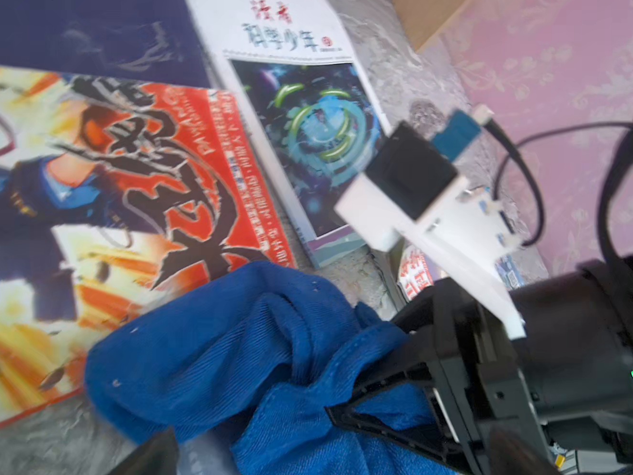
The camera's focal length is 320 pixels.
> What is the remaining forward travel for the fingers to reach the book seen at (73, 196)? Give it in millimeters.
Looks like 93 mm.
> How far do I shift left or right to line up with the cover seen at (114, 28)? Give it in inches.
It's 5.5 in to the left.
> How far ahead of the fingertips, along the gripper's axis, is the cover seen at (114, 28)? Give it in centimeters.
About 18.4 cm.
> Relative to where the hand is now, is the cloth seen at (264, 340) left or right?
The cloth seen at (264, 340)? left.
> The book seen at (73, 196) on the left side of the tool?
Yes.
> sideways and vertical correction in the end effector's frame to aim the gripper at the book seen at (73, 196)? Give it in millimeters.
In the gripper's own frame, pointing the fingers straight at the book seen at (73, 196) calls for a shift of 128 mm to the left and 43 mm up.
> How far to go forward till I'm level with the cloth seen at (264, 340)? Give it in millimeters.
Approximately 69 mm.
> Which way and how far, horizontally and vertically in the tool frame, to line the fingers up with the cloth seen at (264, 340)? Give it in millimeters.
You'd move 35 mm to the left and 20 mm down.
